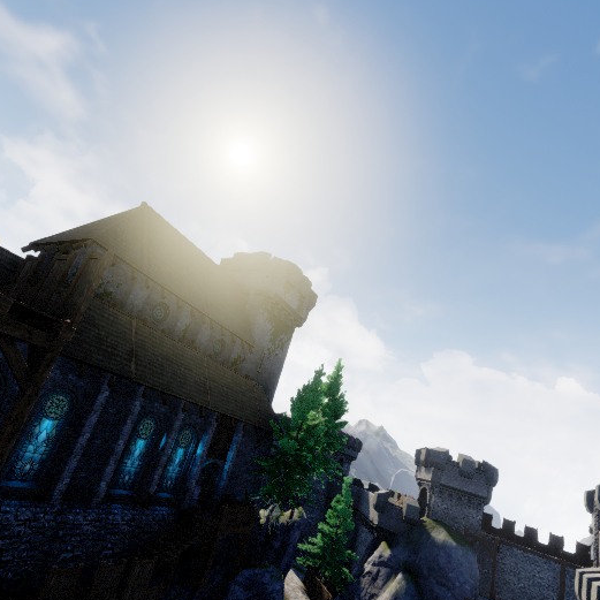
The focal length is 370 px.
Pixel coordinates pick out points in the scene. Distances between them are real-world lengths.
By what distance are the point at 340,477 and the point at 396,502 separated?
13.5 metres

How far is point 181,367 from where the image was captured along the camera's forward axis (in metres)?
21.5

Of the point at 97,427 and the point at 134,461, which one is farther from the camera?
the point at 134,461

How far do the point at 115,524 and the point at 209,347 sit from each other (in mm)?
12495

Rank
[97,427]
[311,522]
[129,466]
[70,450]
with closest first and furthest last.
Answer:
[70,450] → [97,427] → [129,466] → [311,522]

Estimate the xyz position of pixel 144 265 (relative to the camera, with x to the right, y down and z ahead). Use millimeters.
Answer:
(-9264, -1999, 21675)

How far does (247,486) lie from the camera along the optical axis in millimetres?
26337

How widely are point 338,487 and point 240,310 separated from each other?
34.1 m

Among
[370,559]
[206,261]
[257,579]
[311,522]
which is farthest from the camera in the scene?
[311,522]

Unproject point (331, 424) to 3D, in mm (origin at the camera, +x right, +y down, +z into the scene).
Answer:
(2619, 10676, 30987)

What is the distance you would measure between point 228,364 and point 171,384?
849 centimetres

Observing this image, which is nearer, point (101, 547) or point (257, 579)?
point (101, 547)

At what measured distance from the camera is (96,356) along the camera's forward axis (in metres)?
16.3

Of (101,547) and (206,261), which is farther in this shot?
(206,261)

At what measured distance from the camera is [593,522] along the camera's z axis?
106ft

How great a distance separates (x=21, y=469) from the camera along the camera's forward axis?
1404 cm

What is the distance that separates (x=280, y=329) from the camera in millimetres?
34559

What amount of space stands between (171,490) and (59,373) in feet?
32.5

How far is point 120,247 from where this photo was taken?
2052cm

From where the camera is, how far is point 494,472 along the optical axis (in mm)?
37720

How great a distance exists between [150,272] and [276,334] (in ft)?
48.5

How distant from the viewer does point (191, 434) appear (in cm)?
2170

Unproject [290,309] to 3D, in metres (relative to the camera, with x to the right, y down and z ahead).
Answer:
(-0.92, 0.97, 34.90)
